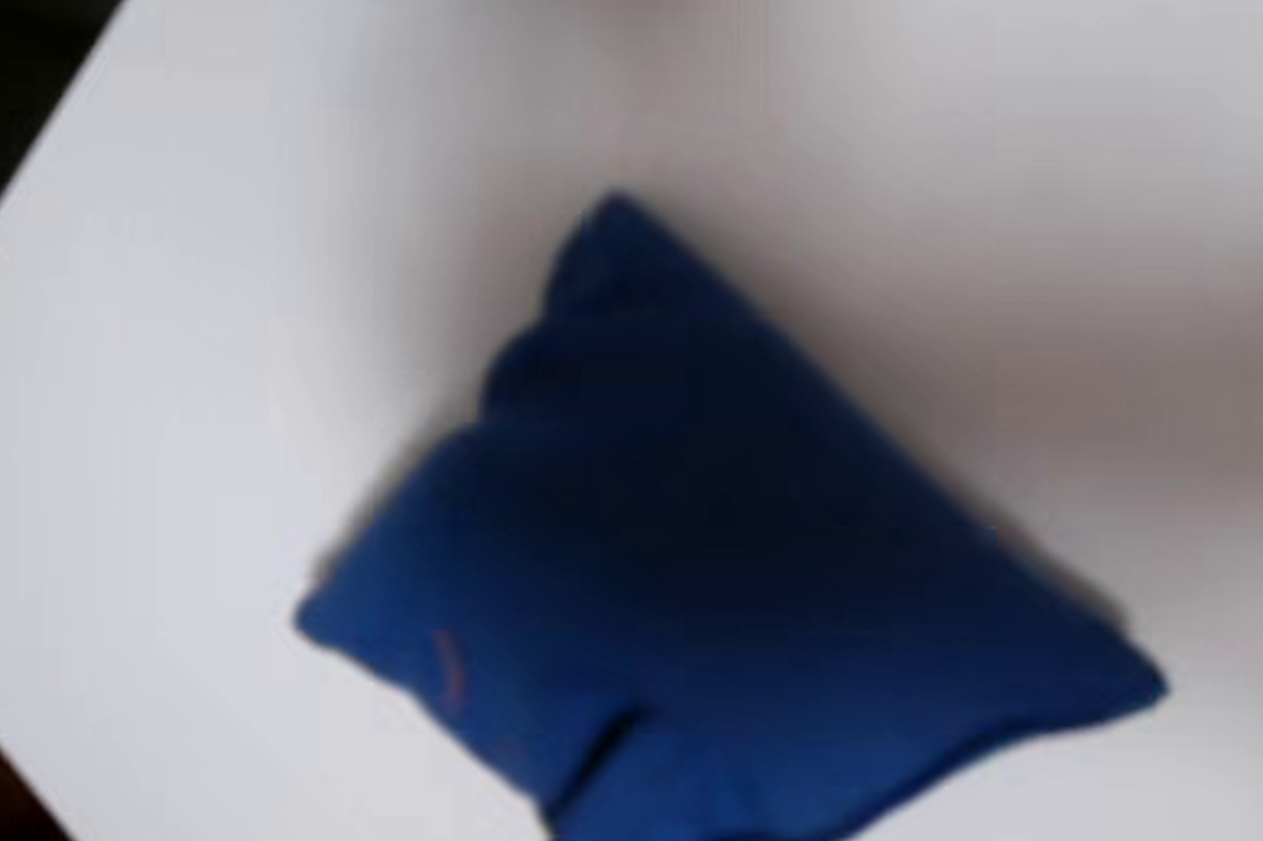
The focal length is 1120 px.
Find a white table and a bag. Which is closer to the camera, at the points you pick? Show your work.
White table: pixel (1232, 82), depth ≈ 14.4 cm
Bag: pixel (732, 592), depth ≈ 17.2 cm
Comparison: 14.4 < 17.2
Answer: white table
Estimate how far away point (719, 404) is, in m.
0.174
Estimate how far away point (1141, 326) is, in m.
0.157
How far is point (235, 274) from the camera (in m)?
0.210
